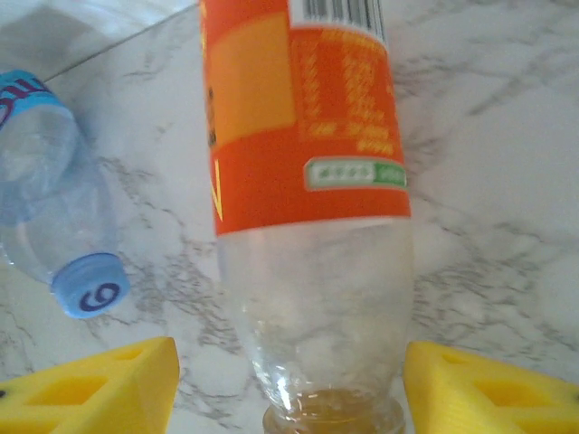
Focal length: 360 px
> The blue cap seen at (x=91, y=285) stays where it is. Does the orange-label bottle need to be moved left or right to reach it?
Left
> Camera directions only: what left/right, up/down and forward/back move takes the blue label seen at (x=23, y=92) to the blue cap seen at (x=91, y=285)? No need to be exact.
0.07 meters right, 0.11 meters down and 0.04 meters back
> If the orange-label bottle were pushed to the blue cap seen at (x=91, y=285), would it move closer to the viewer or farther from the viewer?
Farther
